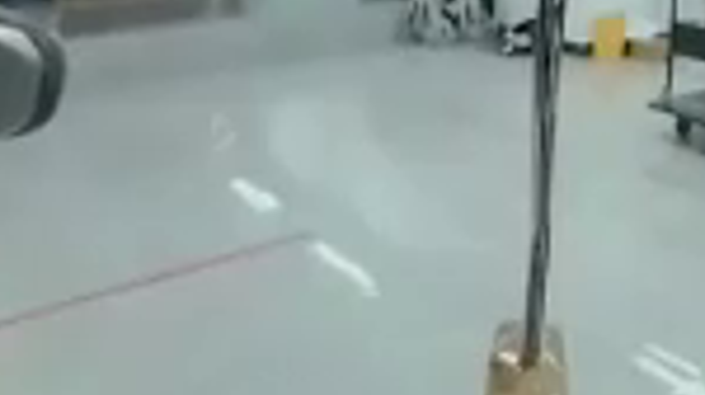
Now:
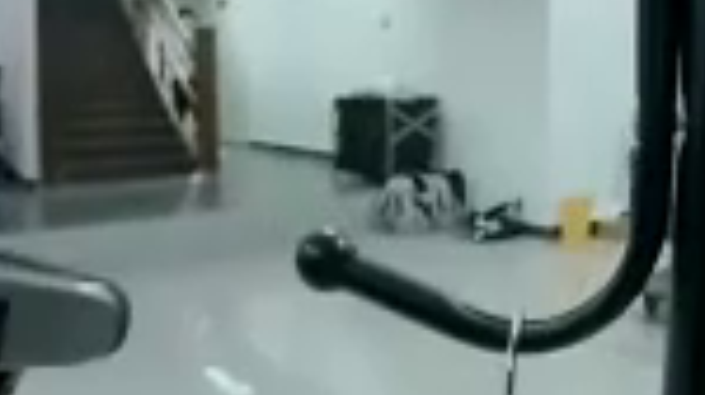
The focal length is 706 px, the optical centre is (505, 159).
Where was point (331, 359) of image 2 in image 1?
[358, 171]
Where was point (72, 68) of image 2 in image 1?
out of view
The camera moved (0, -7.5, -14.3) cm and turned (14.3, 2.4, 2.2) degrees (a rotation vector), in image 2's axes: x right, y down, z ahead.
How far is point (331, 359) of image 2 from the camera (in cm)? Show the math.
Match in image 1: (358, 171)
Lens distortion: small
Without the rotation = (358, 171) rotated by (-14.3, -2.4, -2.2) degrees = (325, 359)
Parallax in x = 325 - 331 = -6 px, too small to triangulate
Estimated depth ≈ 276.7 cm
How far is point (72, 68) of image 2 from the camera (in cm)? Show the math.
Match in image 1: out of view, so can't triangulate
Estimated depth ≈ 544.3 cm
